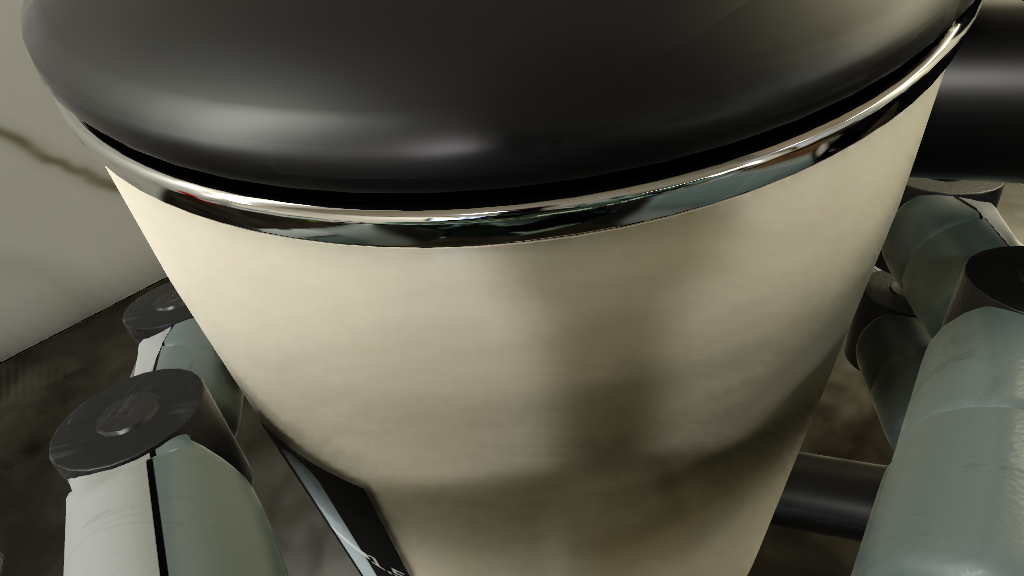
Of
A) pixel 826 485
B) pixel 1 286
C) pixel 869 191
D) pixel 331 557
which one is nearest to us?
pixel 869 191

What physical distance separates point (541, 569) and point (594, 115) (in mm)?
81

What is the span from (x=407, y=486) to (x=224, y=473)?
0.02m

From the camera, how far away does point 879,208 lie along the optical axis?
2.45 inches

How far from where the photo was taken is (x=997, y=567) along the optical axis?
0.127 feet

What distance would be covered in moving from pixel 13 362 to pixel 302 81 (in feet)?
1.55

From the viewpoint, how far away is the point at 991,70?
6.5 centimetres

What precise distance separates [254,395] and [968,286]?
95mm

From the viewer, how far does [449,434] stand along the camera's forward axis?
0.214ft

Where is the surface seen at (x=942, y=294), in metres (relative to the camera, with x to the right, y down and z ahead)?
(0.057, 0.001, 0.074)

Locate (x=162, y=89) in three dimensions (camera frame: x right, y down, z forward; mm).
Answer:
(-28, -16, 45)

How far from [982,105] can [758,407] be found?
45 millimetres

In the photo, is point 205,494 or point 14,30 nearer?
point 205,494

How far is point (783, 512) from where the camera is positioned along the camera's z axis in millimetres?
170

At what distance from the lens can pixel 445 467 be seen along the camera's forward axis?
0.07 m

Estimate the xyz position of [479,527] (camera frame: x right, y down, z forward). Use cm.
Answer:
(-0.5, 3.6, 8.3)

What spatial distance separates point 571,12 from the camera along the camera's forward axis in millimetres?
43

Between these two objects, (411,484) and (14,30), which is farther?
(14,30)

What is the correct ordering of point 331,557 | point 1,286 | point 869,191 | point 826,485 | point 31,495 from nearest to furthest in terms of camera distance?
point 869,191, point 826,485, point 331,557, point 31,495, point 1,286

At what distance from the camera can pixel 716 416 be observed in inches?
2.76

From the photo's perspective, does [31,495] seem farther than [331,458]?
Yes

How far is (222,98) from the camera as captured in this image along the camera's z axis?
1.70 inches

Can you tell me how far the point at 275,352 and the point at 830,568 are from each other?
279 mm
